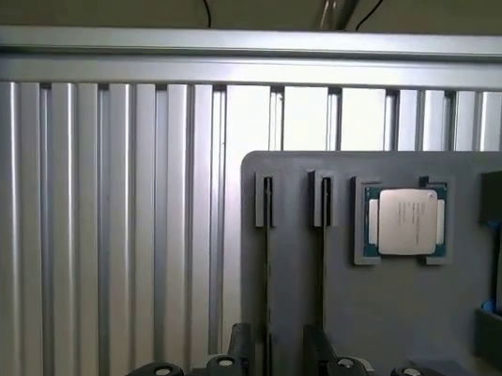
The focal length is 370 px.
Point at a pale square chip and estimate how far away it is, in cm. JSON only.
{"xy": [407, 229], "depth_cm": 23.5}
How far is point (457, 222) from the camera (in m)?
0.248
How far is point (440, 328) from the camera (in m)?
0.252
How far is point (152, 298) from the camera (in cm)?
25.9
